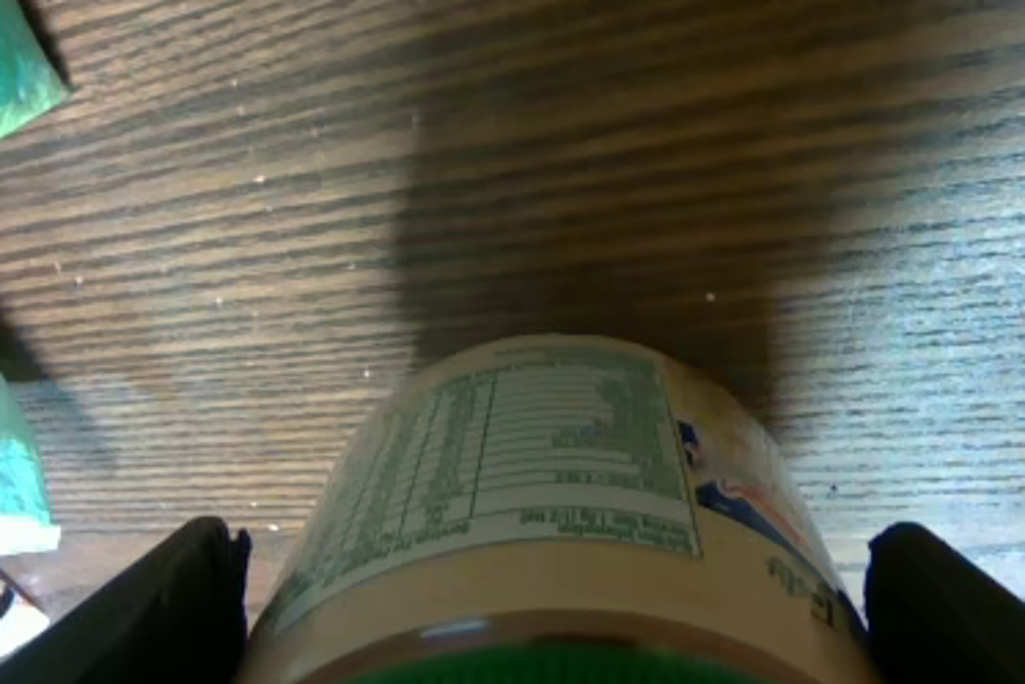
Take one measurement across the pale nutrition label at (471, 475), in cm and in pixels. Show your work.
Physical size ≈ 3.7 cm
Edges: (327, 501), (676, 439)
Size in pixels = √((676 - 327)² + (501 - 439)²) = 354 px
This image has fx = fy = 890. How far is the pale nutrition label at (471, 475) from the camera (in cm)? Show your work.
Distance = focal length · physical size / size in pixels = 890 · 3.7 / 354 = 9.3 cm
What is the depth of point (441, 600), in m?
0.070
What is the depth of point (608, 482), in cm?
8.3
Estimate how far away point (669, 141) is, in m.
0.110
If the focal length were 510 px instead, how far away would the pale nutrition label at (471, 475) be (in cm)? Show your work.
Distance = focal length · physical size / size in pixels = 510 · 3.7 / 354 = 5.3 cm
